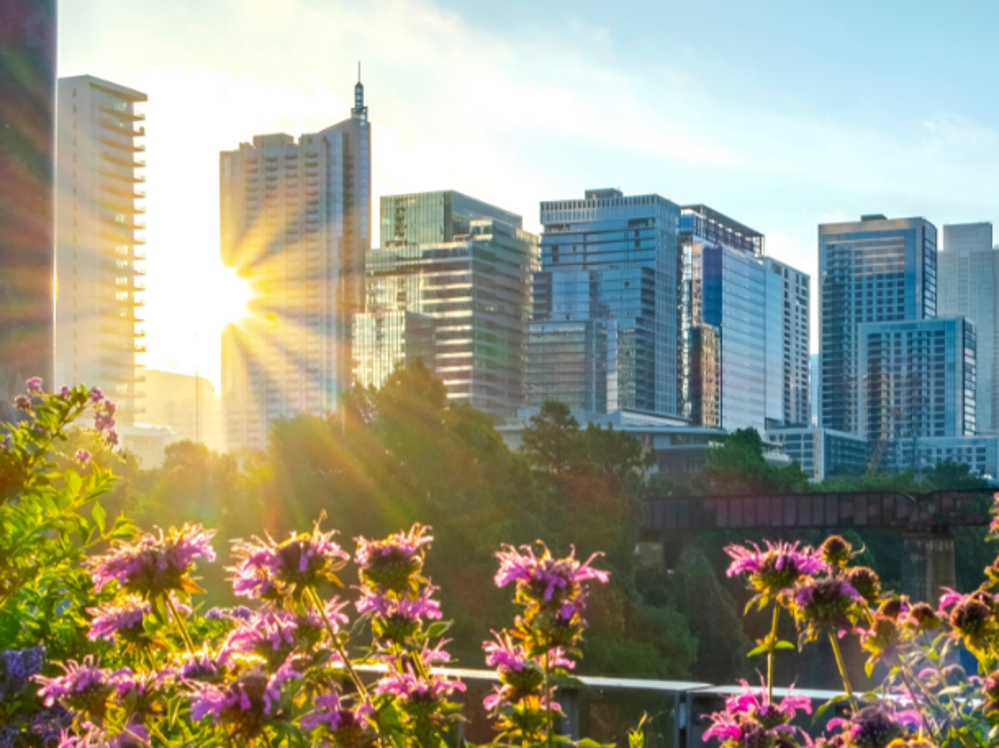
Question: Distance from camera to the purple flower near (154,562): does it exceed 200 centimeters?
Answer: nope

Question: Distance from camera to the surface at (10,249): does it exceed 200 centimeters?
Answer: nope

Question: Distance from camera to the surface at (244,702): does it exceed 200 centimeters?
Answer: nope

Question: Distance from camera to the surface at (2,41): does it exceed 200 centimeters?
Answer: nope

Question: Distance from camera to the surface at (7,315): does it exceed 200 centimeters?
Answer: nope

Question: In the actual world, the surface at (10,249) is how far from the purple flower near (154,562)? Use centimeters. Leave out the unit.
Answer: 20.4

